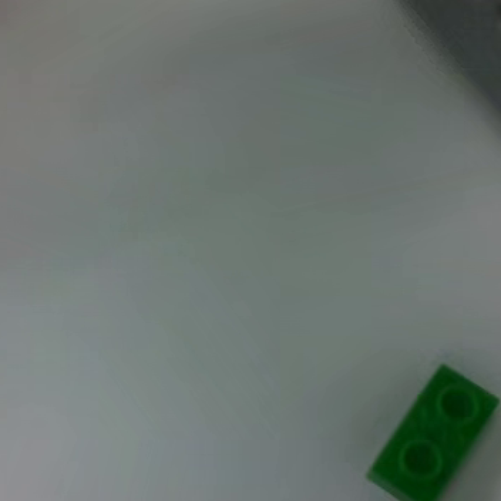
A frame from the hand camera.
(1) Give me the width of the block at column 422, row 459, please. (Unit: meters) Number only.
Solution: 0.015
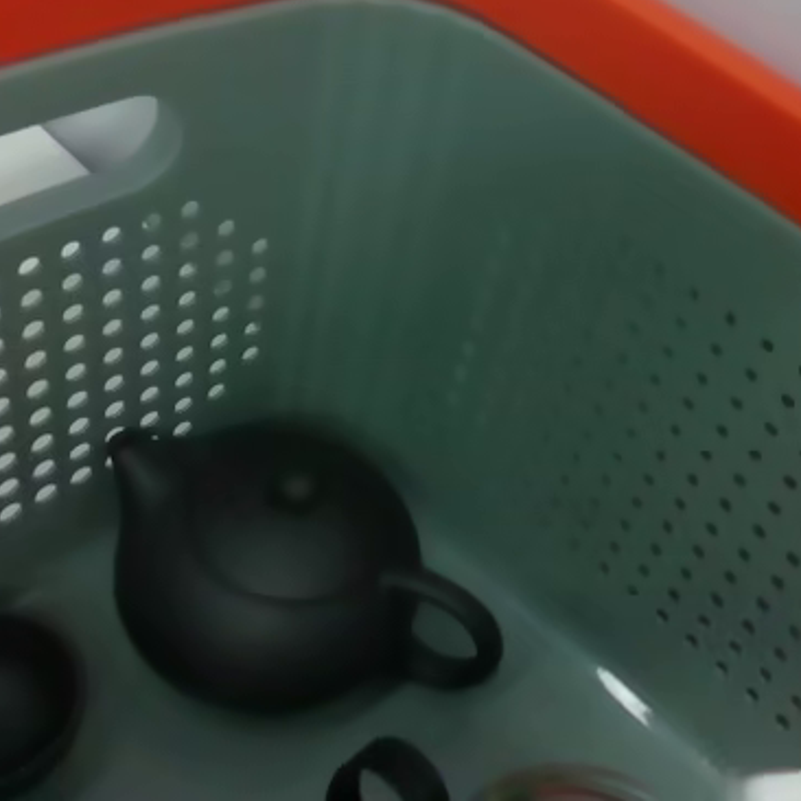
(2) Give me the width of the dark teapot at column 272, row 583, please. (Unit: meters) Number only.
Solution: 0.080
